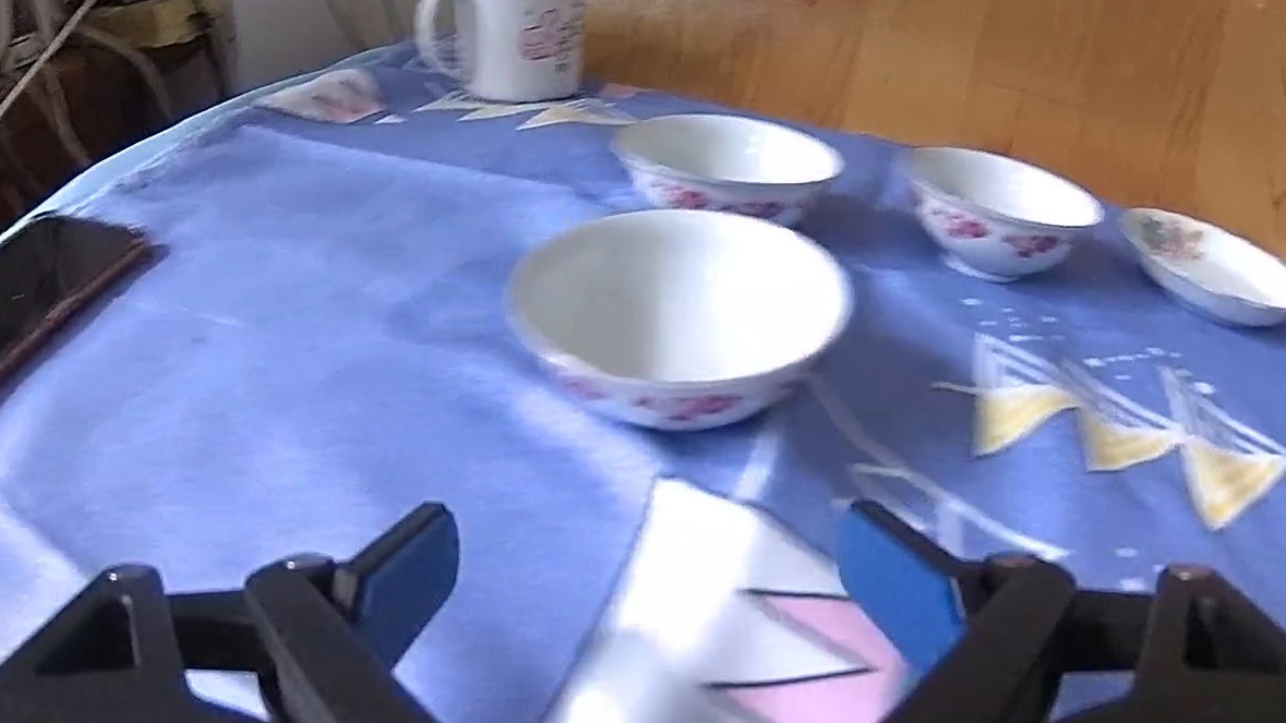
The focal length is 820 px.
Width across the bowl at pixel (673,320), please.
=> About 9 cm, judging by the image.
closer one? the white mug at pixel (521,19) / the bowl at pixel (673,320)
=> The bowl.
